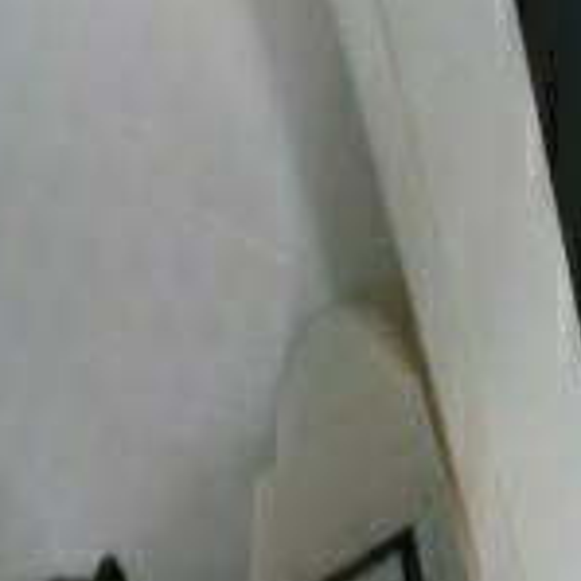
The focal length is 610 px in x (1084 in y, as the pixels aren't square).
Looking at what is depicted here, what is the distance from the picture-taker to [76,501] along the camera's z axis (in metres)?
0.146

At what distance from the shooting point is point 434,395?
0.377 ft

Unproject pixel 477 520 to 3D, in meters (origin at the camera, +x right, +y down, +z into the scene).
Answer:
(0.037, 0.025, 0.118)

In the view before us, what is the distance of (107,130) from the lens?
131 mm

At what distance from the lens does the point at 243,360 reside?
140 mm

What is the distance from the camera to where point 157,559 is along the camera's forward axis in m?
0.149

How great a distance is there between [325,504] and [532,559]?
49mm

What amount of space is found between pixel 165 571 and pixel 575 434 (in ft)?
0.308

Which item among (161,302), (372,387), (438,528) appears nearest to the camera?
(438,528)

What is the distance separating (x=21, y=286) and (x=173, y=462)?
0.126ft

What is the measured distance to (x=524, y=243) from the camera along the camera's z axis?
0.352ft

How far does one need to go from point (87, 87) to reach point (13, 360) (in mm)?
38

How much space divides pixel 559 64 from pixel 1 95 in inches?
4.58

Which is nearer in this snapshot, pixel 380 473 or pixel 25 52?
pixel 380 473

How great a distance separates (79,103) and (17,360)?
0.036m

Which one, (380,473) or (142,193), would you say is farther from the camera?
(142,193)

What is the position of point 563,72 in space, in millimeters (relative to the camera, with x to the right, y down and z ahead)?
(60, -27, 131)

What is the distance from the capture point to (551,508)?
4.63 inches

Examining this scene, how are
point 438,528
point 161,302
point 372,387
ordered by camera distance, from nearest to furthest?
point 438,528, point 372,387, point 161,302

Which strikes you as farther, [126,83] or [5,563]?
[5,563]

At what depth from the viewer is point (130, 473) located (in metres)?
0.145

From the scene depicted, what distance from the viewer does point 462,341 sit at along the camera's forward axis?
4.37 inches

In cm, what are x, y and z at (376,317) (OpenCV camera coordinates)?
(1.9, 0.3, 13.5)
